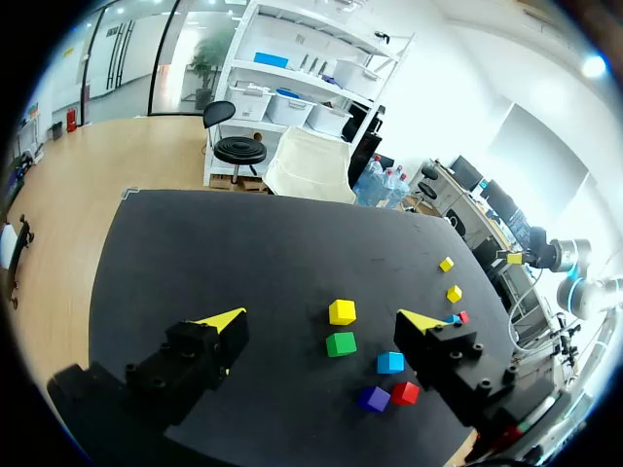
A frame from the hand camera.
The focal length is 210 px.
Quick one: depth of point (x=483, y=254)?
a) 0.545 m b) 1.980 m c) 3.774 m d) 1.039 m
b) 1.980 m

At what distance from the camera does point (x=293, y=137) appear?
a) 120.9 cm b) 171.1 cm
a) 120.9 cm

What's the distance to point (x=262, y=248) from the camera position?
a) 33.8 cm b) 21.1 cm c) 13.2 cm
a) 33.8 cm

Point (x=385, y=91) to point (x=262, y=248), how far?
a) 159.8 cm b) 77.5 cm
a) 159.8 cm

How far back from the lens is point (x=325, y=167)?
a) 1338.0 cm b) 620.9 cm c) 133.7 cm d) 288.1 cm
c) 133.7 cm

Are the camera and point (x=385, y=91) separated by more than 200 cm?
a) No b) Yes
a) No

